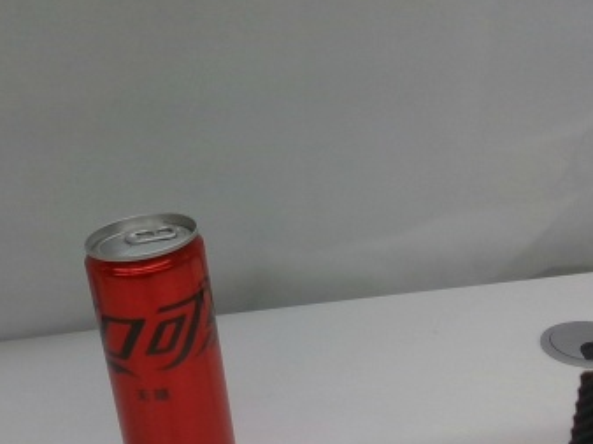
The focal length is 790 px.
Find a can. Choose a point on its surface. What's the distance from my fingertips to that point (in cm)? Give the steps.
Where the fingertips would meet: pixel (254, 441), depth ≈ 11.9 cm
Can: pixel (165, 364), depth ≈ 36.0 cm
Ahead = object depth - fingertip depth = 36.0 - 11.9 = 24.1 cm
Right of the fingertips ≈ -2.5 cm
Down from the fingertips ≈ 3.0 cm
Straight-line distance = √(ahead² + right² + down²) = √(24.1² + (-2.5)² + 3.0²) = 24.4 cm
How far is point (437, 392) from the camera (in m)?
0.471
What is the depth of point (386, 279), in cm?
63.2
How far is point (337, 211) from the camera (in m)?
0.611
